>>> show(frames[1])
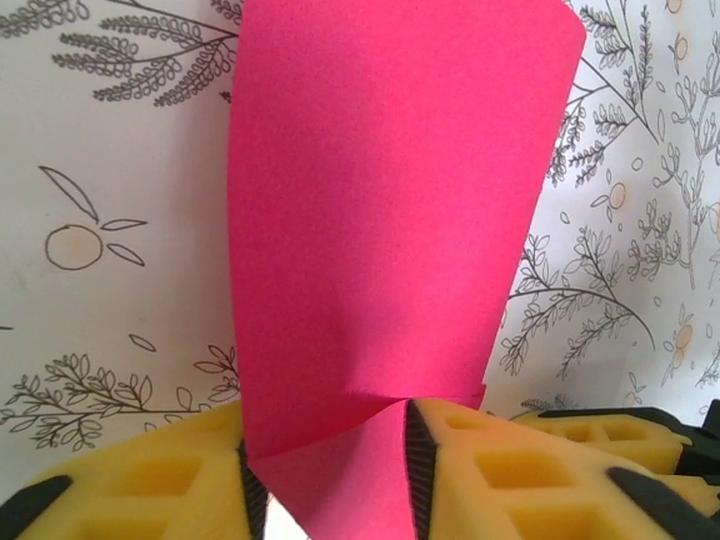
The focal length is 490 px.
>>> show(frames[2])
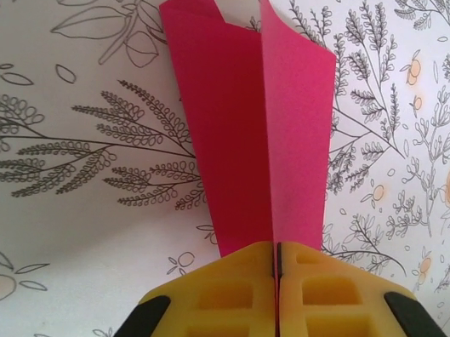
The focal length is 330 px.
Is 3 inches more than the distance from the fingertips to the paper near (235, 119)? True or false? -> true
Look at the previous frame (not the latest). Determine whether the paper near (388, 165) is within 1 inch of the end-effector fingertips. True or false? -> false
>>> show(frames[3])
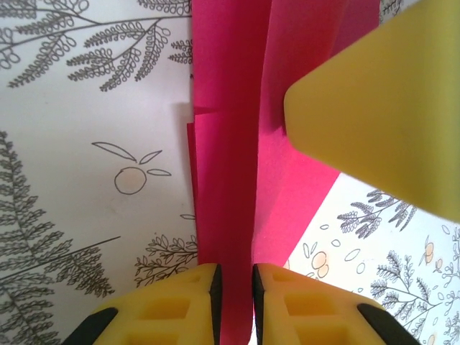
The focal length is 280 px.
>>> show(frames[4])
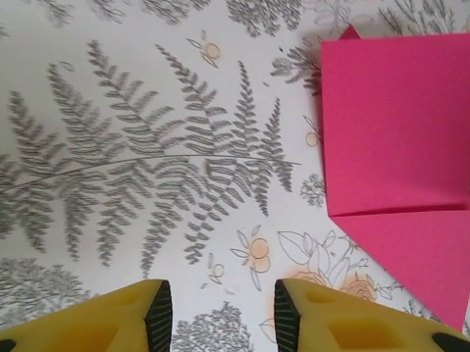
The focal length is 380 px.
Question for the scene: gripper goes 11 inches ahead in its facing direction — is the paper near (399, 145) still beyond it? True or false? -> false
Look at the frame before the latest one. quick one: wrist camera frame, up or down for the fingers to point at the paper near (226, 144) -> up
